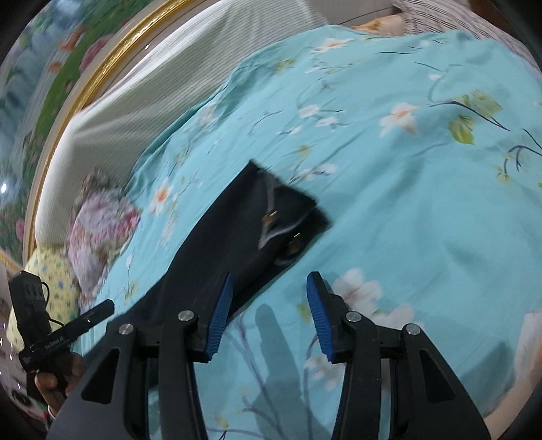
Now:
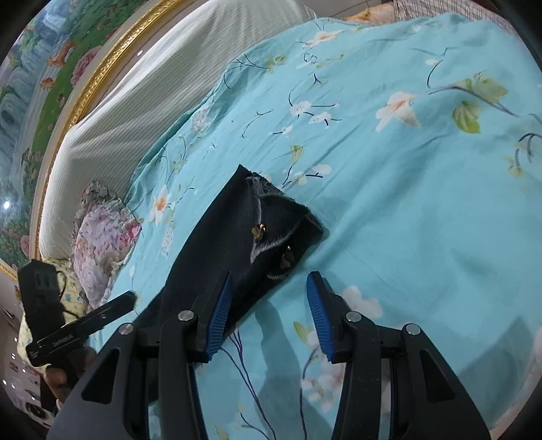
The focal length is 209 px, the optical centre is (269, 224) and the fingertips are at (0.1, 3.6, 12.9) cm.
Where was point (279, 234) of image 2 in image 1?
[289, 222]
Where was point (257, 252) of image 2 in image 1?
[266, 238]
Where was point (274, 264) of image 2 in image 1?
[282, 250]
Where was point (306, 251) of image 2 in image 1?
[313, 238]
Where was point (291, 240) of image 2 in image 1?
[300, 228]
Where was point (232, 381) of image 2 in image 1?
[234, 365]
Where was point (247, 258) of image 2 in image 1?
[255, 245]
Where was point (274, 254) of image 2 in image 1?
[282, 242]
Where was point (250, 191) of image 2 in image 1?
[261, 183]
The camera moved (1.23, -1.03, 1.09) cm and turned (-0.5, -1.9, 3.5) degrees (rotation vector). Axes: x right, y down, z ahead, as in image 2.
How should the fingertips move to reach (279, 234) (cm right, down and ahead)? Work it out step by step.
Same point in image 1: (289, 222)
Lens distortion: small
Corrected for the turn = (289, 222) rotated by (0.5, 1.9, -3.5) degrees = (296, 219)
Disparity in x = 296 - 279 = 17 px
Pixels from centre = 296 - 269 = 27 px
Depth = (focal length * move right - pixels from centre * move ahead) / disparity = (209 * 1.23 - 27 * 1.09) / 17 = (257.07 - 29.43) / 17 = 227.64 / 17 = 13.4 cm
Right of the camera = (x - centre x) * depth / focal length = (279 - 269) * 13.4 / 209 = 0.6 cm
Down from the camera = (y - centre y) * depth / focal length = (234 - 224) * 13.4 / 209 = 0.6 cm
Offset = (right, down, depth) - fingertips = (0.6, 0.6, 13.4) - (0.1, 3.6, 12.9) = (0.5, -3.0, 0.5) cm
Would closing now pinch that exact spot? no
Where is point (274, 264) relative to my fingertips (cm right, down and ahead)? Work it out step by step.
Same point in image 1: (282, 250)
Lens distortion: small
Corrected for the turn = (282, 250) rotated by (0.5, 1.9, -3.5) degrees = (290, 247)
Disparity in y = 247 - 264 = -17 px
Pixels from centre = 247 - 224 = 23 px
Depth = (focal length * move down - pixels from centre * move ahead) / disparity = (209 * (-1.03) - 23 * 1.09) / (-17) = (-215.27 - 25.07) / (-17) = -240.34 / (-17) = 14.1 cm
Right of the camera = (x - centre x) * depth / focal length = (274 - 269) * 14.1 / 209 = 0.3 cm
Down from the camera = (y - centre y) * depth / focal length = (264 - 224) * 14.1 / 209 = 2.7 cm
Offset = (right, down, depth) - fingertips = (0.3, 2.7, 14.1) - (0.1, 3.6, 12.9) = (0.2, -0.9, 1.2) cm
Would closing now pinch that exact spot? maybe
